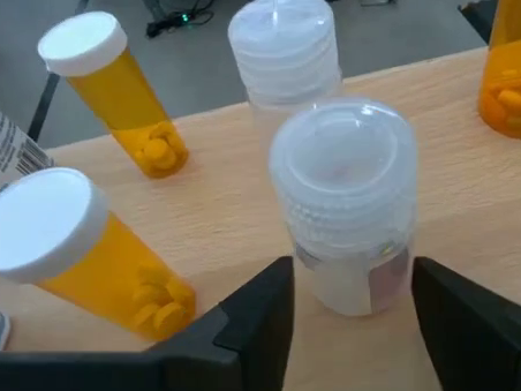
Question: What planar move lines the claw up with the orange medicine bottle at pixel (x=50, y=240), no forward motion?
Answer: 62 millimetres left, 26 millimetres up

